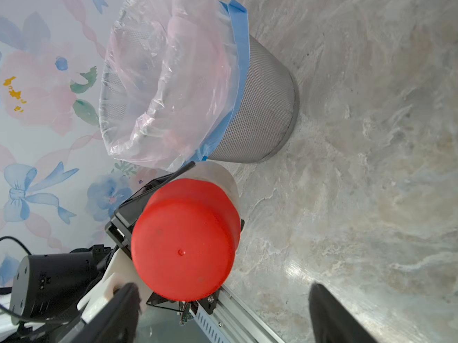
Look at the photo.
the red lid measured width	5.9cm
the red lid z-depth	13.1cm
